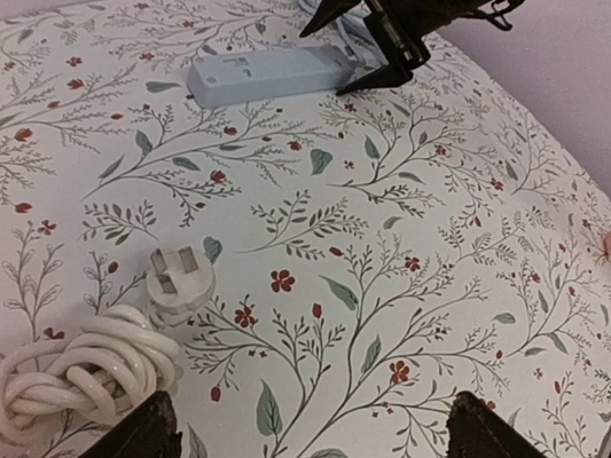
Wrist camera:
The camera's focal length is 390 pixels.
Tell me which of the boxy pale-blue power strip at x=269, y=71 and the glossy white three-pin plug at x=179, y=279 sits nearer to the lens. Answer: The glossy white three-pin plug, it seems.
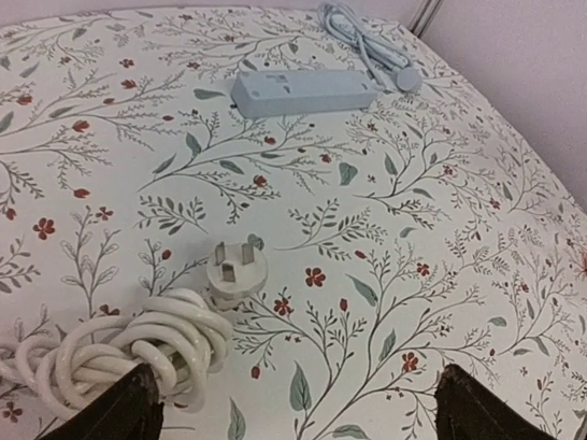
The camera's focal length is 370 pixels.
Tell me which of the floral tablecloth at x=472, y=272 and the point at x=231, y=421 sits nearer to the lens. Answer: The point at x=231, y=421, it seems.
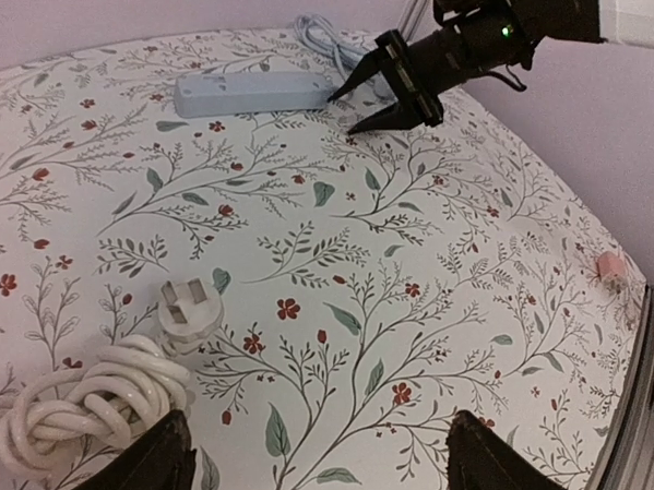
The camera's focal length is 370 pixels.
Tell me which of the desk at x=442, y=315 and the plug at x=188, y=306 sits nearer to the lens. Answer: The plug, it seems.
